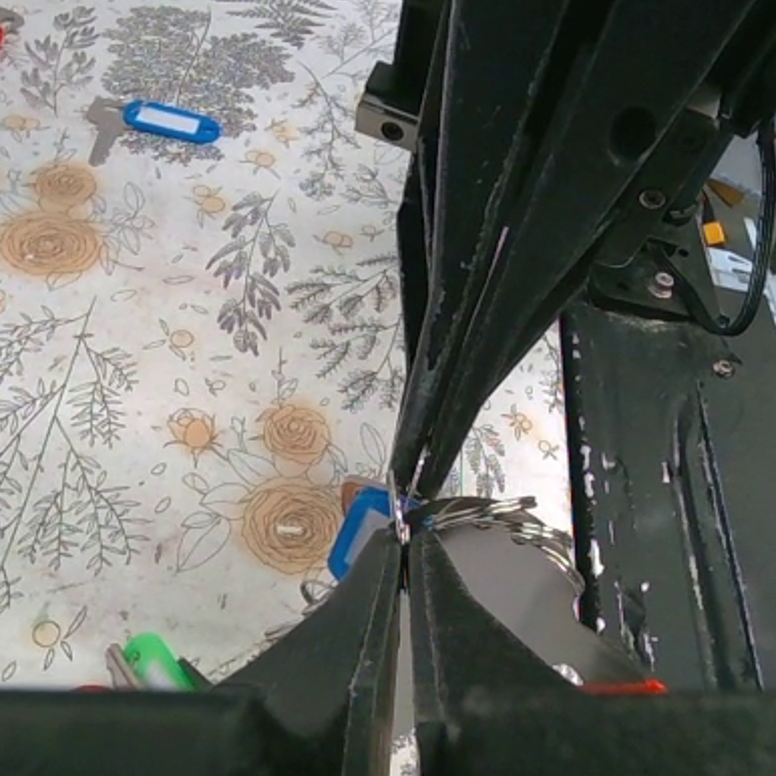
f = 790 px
gap fingertips the silver key at (3, 15) (centimetres): 44
claw tip to the blue tag at (145, 115) distance (centimetres): 34
